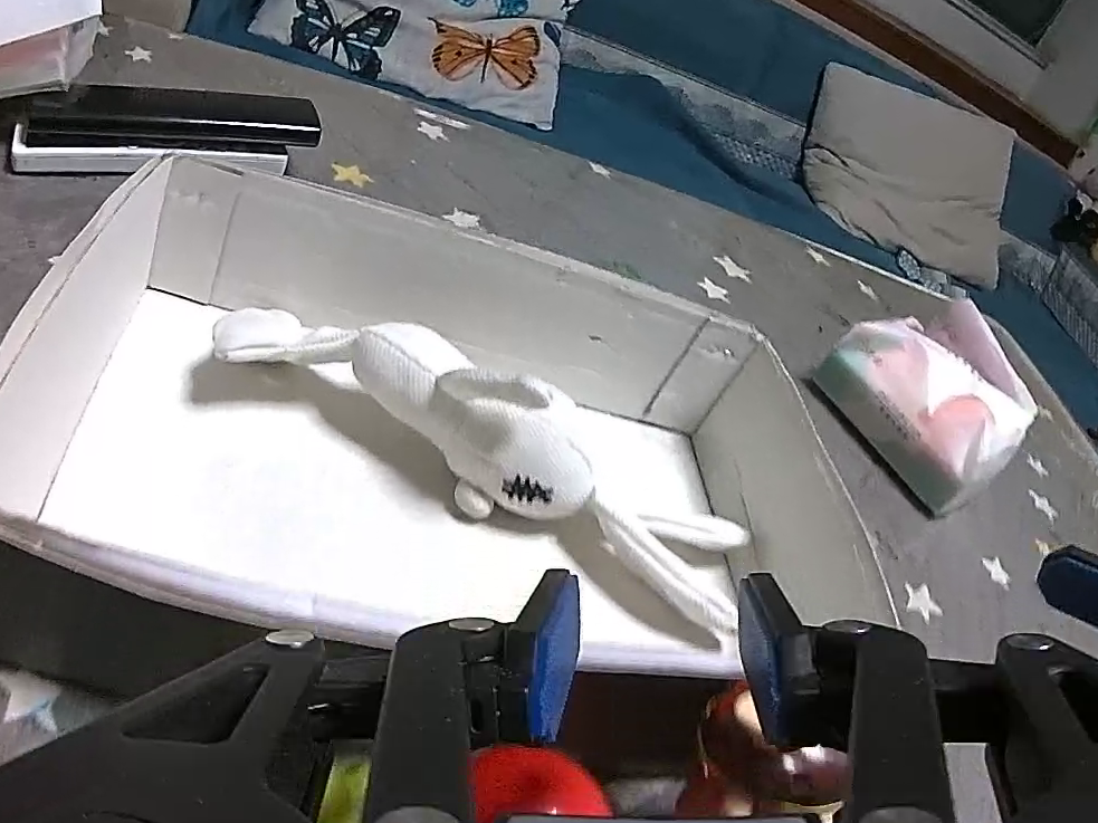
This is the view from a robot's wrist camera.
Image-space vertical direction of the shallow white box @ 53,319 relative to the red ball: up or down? up
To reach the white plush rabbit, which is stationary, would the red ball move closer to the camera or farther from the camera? farther
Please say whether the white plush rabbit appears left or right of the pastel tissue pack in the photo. left
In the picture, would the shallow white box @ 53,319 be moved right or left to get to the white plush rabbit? right
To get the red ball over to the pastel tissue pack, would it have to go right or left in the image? right
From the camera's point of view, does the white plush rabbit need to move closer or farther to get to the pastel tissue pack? farther
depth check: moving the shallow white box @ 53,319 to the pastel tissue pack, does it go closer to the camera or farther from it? farther
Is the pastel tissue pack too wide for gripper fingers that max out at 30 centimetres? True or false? false
